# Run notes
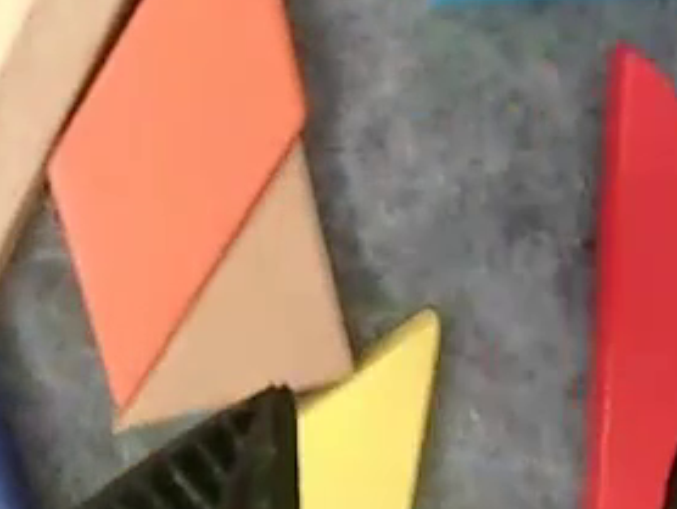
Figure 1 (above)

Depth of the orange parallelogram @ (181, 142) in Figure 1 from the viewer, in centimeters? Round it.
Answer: 15
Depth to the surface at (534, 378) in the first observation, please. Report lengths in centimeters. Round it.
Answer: 16
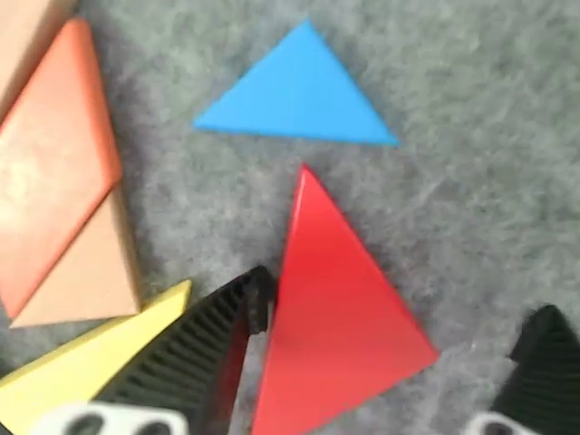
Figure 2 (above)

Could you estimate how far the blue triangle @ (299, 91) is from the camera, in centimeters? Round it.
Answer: 9
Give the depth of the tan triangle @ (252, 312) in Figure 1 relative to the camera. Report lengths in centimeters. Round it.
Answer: 15
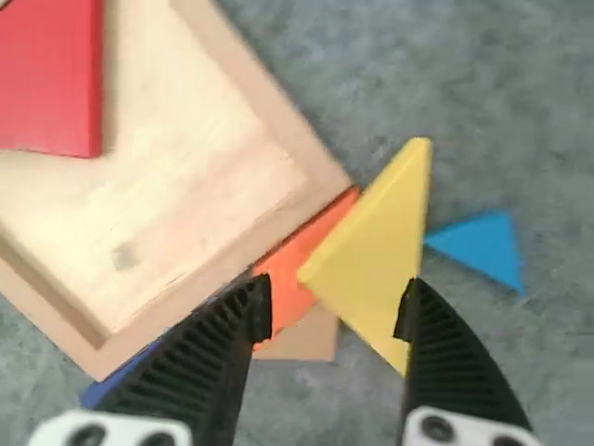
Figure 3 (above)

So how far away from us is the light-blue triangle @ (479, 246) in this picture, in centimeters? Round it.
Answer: 16
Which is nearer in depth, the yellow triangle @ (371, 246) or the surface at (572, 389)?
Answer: yellow triangle @ (371, 246)
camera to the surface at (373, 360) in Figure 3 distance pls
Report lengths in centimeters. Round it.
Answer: 18
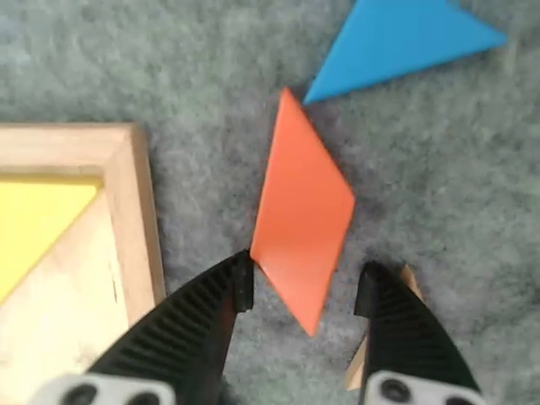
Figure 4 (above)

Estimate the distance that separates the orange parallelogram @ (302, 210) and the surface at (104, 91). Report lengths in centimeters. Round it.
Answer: 6
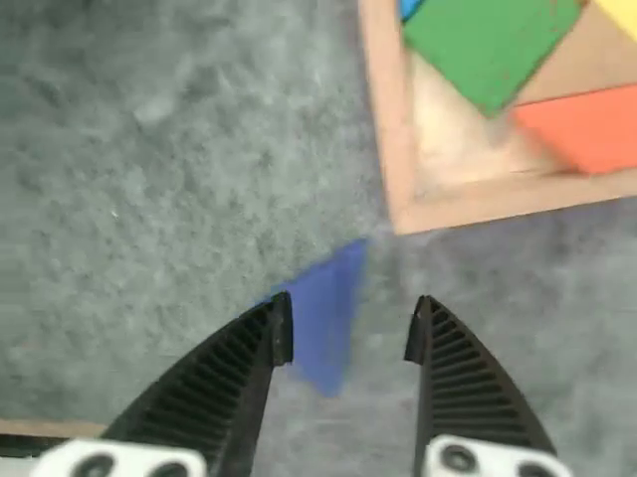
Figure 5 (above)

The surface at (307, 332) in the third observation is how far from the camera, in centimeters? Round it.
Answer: 17
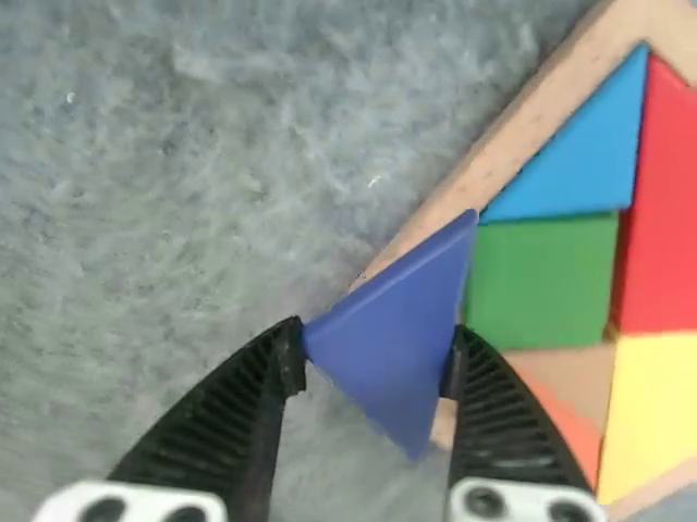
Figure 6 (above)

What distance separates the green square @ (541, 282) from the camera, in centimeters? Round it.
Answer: 13
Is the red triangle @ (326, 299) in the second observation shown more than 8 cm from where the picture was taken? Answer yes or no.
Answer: yes
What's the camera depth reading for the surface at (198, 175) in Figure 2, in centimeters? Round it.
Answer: 11
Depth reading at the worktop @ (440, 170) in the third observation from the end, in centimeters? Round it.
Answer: 11
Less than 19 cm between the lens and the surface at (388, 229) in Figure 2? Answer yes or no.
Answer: yes
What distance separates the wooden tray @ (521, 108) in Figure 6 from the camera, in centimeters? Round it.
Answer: 11
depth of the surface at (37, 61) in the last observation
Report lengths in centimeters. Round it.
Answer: 12
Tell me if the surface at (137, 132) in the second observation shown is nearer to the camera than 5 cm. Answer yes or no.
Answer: no
